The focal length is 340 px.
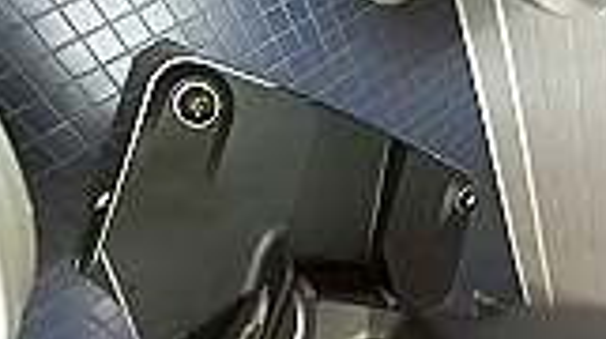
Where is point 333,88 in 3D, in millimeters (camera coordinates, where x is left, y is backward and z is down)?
(-71, -793, -190)

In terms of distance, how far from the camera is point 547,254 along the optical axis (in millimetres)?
973

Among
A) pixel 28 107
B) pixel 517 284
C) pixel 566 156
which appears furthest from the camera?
pixel 517 284

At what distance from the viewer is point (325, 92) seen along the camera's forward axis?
0.786 meters

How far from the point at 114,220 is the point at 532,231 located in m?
1.106

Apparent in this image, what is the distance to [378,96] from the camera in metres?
0.856

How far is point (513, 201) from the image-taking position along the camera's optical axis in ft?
3.324

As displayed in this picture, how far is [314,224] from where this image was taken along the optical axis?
1.794ft

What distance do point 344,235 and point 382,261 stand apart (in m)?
0.080

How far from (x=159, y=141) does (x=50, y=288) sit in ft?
1.525

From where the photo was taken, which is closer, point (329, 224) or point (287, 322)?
point (287, 322)

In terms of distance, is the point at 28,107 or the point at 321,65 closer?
the point at 28,107

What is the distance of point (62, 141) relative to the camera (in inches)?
23.10

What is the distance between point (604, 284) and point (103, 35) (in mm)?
1263

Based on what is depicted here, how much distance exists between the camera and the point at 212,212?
17.13 inches

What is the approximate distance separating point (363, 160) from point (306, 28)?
33.5 cm

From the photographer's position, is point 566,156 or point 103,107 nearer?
point 103,107

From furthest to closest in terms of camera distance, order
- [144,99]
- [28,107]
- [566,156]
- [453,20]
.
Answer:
[453,20], [566,156], [28,107], [144,99]

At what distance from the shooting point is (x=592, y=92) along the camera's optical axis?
2.335 ft

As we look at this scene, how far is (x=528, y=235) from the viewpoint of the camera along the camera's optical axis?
40.41 inches

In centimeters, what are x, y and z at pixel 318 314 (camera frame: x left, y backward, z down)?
(-1.9, -42.5, 18.4)

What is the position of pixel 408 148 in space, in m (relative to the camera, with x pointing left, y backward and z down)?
(-0.188, -0.600, -0.037)

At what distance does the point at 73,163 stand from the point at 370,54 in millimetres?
671
